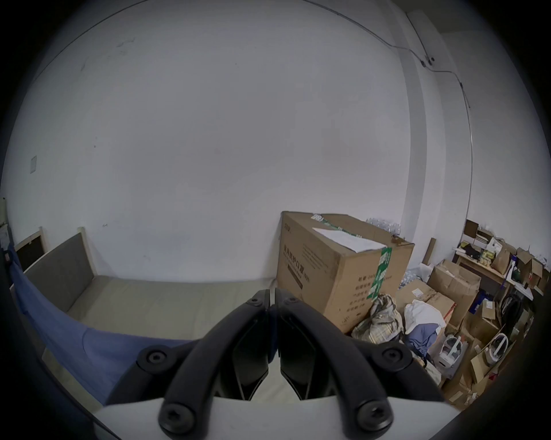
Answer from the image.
Need to know the nearer one: pixel x=162, y=196 or pixel x=342, y=122.
pixel x=162, y=196

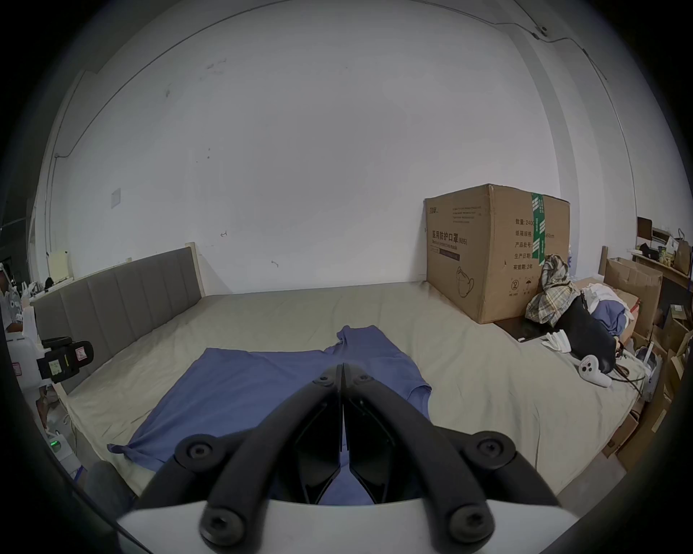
Need to know the nearer one: pixel x=251, y=418 or pixel x=466, y=364.
pixel x=251, y=418

